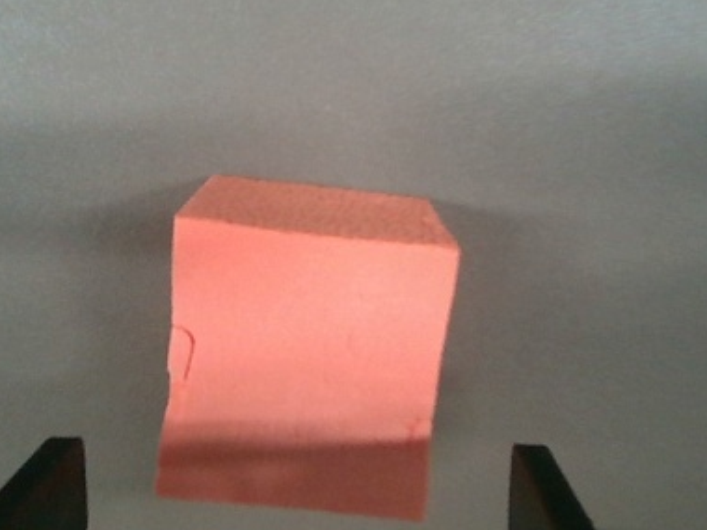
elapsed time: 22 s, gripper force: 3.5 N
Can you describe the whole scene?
A single orange-pink block with a small curved cut near its left edge rests on a smooth grey surface. Two dark gripper fingers poke in at the lower left and lower right, and a shadow falls across the lower part of the block. Nothing else is in view.
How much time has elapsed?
22 seconds
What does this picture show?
An orange-pink block sits on a plain grey surface, with two dark gripper tips at the bottom of the view.
What distance is the orange block near column 307, row 352 from the camera at? I need it in centimeters. Answer in a sentence.
Its depth is about 15.4 cm.
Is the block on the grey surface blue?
No, it's an orange-pink colour.
